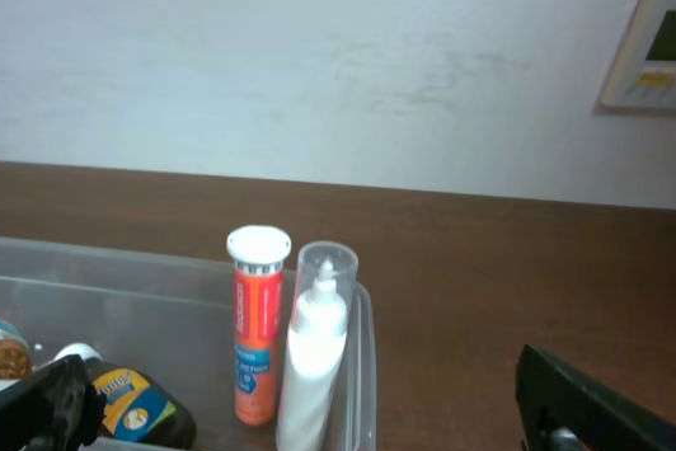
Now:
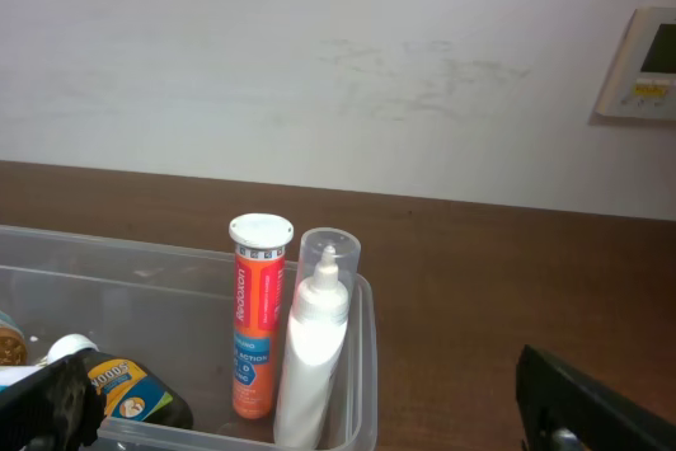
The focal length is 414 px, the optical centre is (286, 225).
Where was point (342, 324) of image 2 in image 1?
[341, 336]
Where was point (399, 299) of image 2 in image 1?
[400, 298]
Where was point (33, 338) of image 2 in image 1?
[38, 346]
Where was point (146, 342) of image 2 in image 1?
[149, 349]
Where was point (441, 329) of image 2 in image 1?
[442, 329]
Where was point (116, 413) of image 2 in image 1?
[120, 425]
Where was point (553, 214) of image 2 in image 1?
[555, 205]
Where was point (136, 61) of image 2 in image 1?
[132, 59]
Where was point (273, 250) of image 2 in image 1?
[271, 265]
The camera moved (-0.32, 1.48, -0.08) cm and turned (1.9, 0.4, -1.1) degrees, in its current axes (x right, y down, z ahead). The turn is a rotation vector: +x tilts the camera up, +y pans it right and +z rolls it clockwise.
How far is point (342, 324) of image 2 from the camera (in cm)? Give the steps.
Match in image 1: (341, 336)
Lens distortion: small
Without the rotation = (341, 336) rotated by (-1.9, -0.4, 1.1) degrees = (336, 352)
Disparity in y = 352 - 324 = 28 px
Pixels from centre = 352 - 225 = 127 px
Depth = (focal length * move down - pixels from centre * move ahead) / disparity = (414 * 1.48 - 127 * (-0.08)) / 28 = (612.72 - (-10.16)) / 28 = 622.88 / 28 = 22.2 cm
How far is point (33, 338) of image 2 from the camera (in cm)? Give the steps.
Match in image 1: (38, 346)
Lens distortion: small
Without the rotation = (38, 346) rotated by (-1.9, -0.4, 1.1) degrees = (29, 357)
Disparity in y = 357 - 338 = 19 px
Pixels from centre = 357 - 225 = 132 px
Depth = (focal length * move down - pixels from centre * move ahead) / disparity = (414 * 1.48 - 132 * (-0.08)) / 19 = (612.72 - (-10.56)) / 19 = 623.28 / 19 = 32.8 cm
